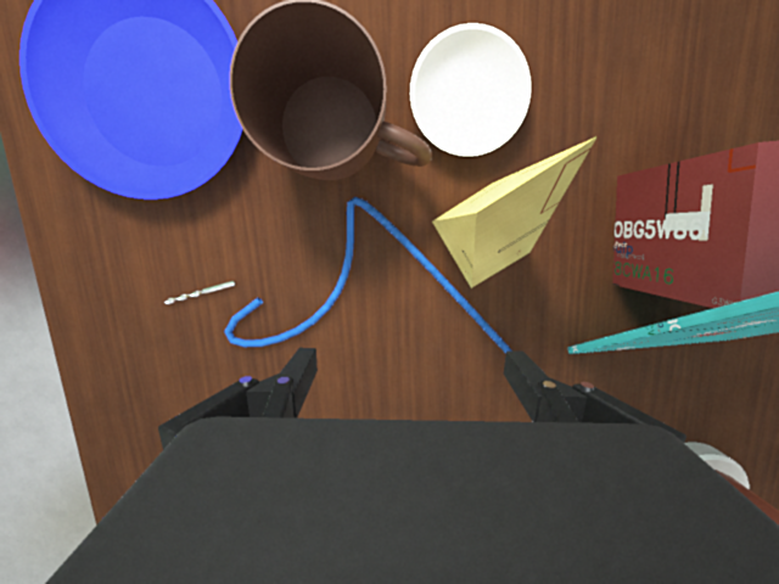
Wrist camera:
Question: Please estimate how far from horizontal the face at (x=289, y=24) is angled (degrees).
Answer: 89°

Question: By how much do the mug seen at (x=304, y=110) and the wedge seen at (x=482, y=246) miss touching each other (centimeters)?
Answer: 4 cm

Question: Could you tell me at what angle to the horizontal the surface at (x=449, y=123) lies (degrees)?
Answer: 3°

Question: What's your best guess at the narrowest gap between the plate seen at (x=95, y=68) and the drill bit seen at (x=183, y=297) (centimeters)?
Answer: 7 cm

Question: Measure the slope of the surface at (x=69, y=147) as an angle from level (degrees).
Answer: 45°

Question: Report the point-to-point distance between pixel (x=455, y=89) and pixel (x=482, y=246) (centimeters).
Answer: 14 cm

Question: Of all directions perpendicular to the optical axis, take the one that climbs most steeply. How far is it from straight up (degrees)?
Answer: 79°

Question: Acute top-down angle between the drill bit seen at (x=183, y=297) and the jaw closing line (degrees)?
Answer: 16°

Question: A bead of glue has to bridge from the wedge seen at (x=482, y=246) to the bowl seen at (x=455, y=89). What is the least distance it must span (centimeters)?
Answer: 2 cm

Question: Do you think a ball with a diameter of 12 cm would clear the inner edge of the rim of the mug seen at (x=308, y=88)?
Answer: no

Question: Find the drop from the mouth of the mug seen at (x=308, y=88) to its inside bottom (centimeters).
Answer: 7 cm

